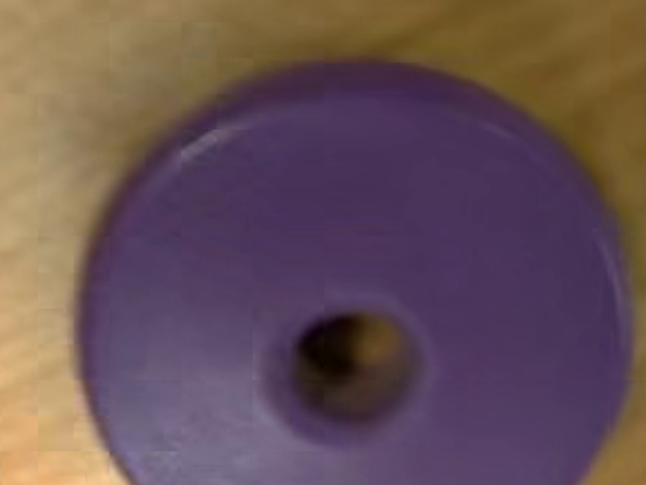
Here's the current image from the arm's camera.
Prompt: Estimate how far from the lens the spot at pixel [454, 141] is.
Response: 107 mm

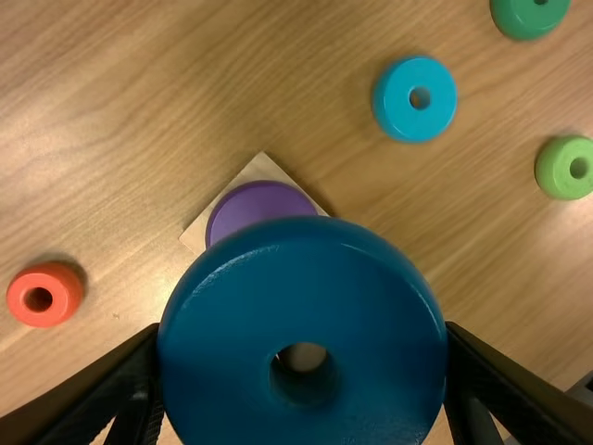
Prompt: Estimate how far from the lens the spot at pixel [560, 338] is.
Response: 336 mm

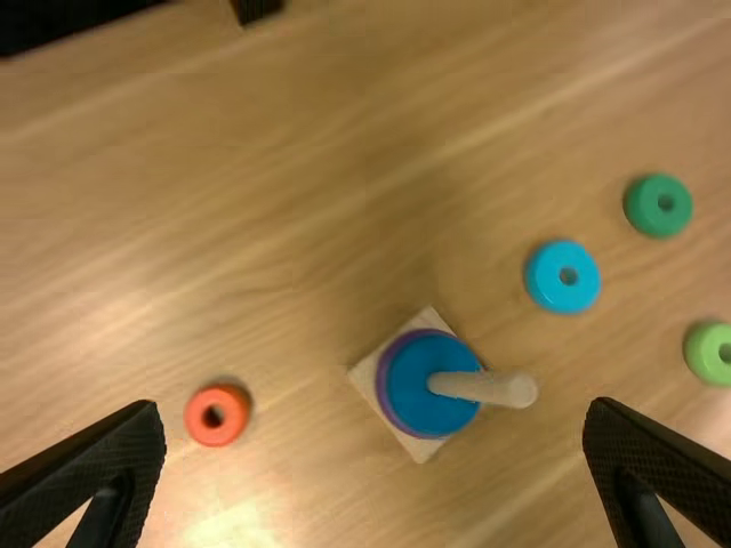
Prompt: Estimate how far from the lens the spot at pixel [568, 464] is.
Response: 352 mm

